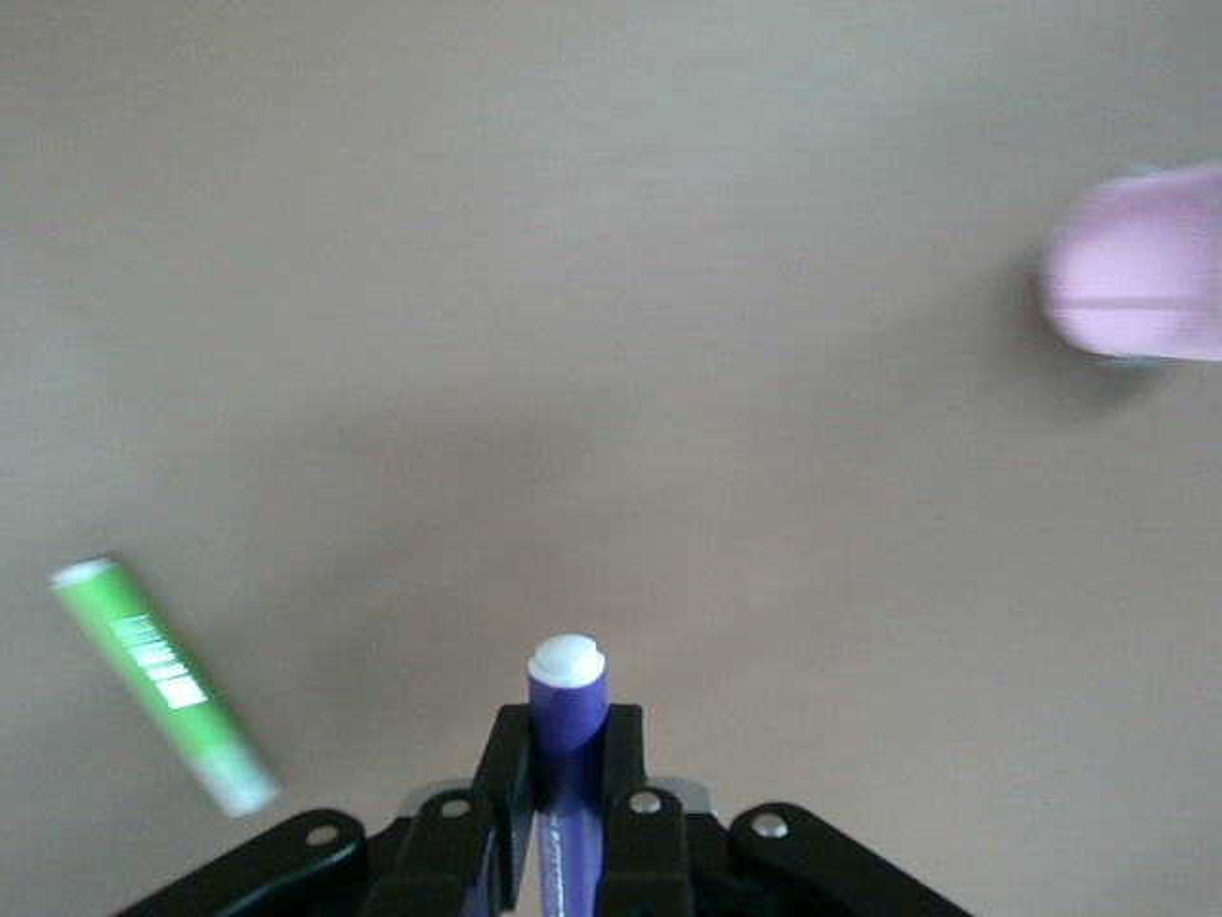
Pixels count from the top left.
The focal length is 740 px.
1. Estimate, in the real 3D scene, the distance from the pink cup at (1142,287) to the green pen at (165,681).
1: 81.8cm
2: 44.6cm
2
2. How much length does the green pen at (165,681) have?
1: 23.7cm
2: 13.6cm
2
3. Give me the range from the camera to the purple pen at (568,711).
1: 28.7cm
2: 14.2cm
2
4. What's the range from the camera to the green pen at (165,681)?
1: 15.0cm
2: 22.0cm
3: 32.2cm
3
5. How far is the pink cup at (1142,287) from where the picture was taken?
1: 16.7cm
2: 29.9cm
2
